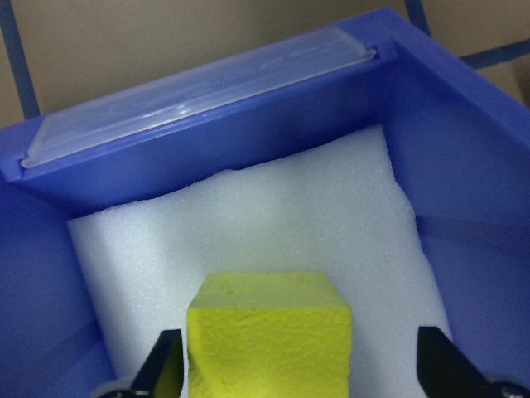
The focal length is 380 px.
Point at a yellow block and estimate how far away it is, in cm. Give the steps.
Location: (268, 332)
Edge pixels: (187, 334), (351, 334)
Size in the image = 351 - 187 = 164 px
True size ≈ 5.7 cm
Distance = focal length · true size / size in the image = 380 · 5.7 / 164 = 13.2 cm
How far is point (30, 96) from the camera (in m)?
0.21
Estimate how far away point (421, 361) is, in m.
0.14
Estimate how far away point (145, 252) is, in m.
0.20
